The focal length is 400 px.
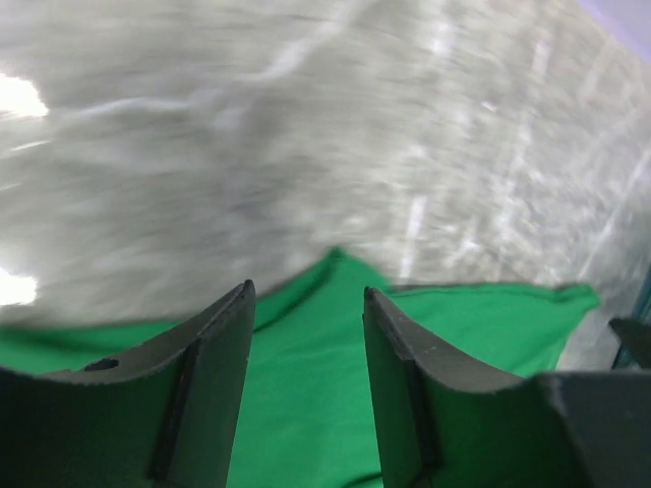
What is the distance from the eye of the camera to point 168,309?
0.210 meters

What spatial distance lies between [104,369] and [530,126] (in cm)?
33.4

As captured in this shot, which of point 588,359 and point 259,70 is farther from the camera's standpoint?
point 588,359

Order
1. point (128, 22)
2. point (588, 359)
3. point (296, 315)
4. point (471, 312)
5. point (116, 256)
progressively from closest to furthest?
point (128, 22) → point (116, 256) → point (296, 315) → point (471, 312) → point (588, 359)

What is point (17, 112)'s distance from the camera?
157 millimetres

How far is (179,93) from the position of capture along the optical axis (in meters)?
0.183

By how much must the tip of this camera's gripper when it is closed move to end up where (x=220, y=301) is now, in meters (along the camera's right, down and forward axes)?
(-0.026, -0.001, -0.025)

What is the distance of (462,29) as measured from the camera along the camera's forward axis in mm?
251

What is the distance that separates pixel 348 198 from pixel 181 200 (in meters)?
0.099

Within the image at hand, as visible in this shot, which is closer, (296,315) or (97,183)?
(97,183)

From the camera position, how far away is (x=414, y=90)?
247 millimetres

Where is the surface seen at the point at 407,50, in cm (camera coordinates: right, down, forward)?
(5.0, -11.7, 23.6)

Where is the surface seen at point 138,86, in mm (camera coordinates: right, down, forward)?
(-82, -71, 175)

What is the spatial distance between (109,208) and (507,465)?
0.619 feet

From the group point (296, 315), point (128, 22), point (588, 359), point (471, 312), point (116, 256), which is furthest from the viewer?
point (588, 359)

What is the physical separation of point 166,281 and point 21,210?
6.9 cm

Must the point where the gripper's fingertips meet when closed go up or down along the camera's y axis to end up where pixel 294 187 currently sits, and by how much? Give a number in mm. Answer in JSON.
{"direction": "up", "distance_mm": 51}

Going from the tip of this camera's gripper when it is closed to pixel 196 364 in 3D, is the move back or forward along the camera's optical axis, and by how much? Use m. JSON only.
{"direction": "back", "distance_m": 0.065}

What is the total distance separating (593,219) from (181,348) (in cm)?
43.8

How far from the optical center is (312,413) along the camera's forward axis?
27.3 centimetres

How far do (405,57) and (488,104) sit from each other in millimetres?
82

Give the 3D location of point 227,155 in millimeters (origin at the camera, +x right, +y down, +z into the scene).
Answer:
(-49, -47, 202)

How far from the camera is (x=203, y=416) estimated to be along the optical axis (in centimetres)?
9.0

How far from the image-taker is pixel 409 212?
0.899ft

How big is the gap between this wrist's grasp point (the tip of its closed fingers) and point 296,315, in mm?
97

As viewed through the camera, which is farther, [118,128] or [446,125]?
[446,125]

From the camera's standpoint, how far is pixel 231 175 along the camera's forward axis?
0.676 feet
